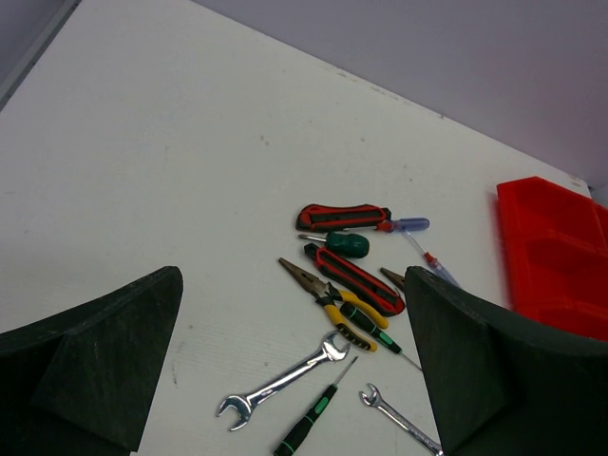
From the red compartment tray at [556, 249], how far is the spot at [123, 268]? A rough figure will do. Tell me briefly.
Best guess: 0.66 metres.
Estimate the distance from the camera to the red compartment tray at [556, 249]. A rough figure will do. Tell me briefly.
Roughly 0.62 metres from the viewpoint.
So how far away from us is the spot at [164, 104] in this picture? A rough figure will do. Tell me briefly.
Somewhere near 0.50 metres.
The spot at [193, 36] is how far from the camera? A rough figure will do. Tell me briefly.
Around 0.58 metres.
